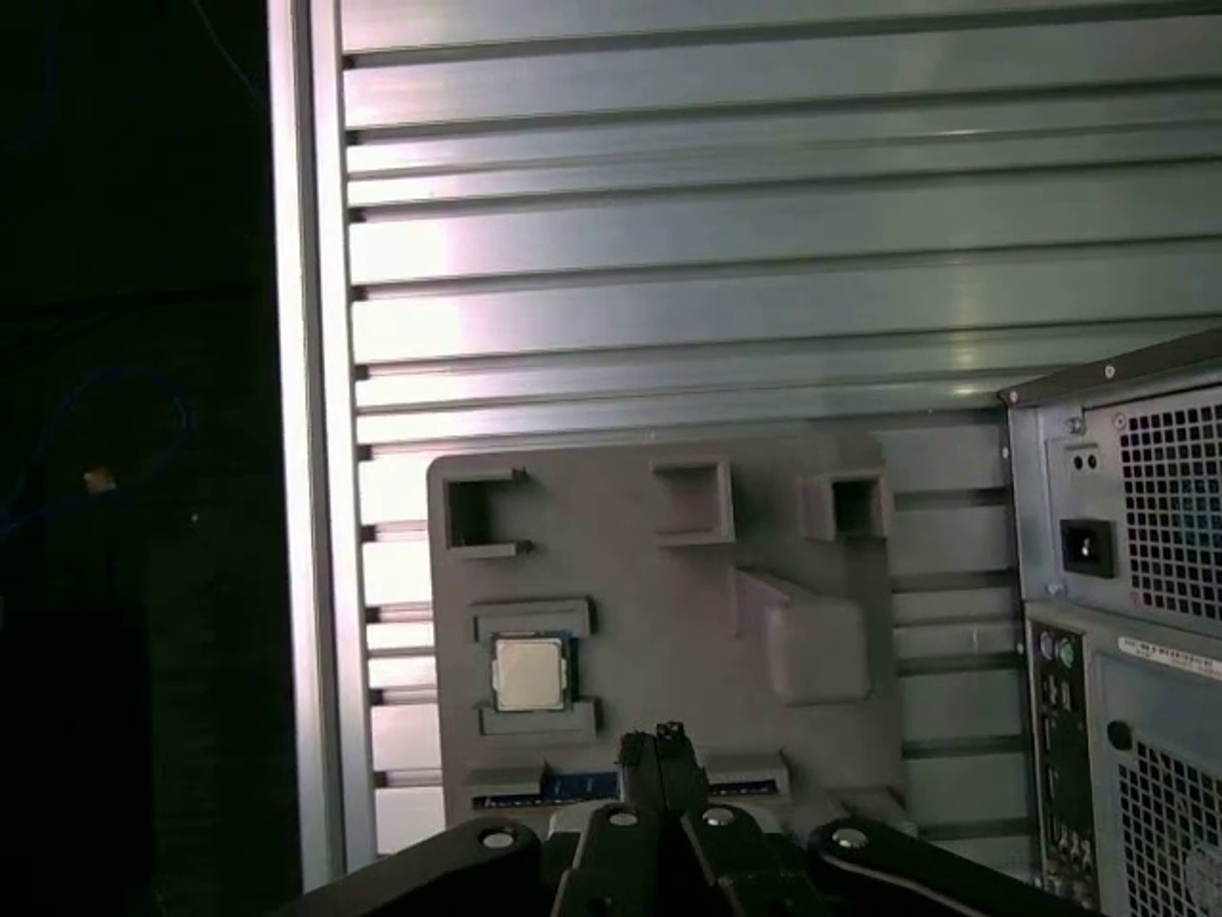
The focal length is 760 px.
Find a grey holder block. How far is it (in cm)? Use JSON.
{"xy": [816, 650], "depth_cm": 22.1}
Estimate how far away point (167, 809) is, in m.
1.198
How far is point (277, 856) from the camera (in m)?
1.194
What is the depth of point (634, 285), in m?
0.375
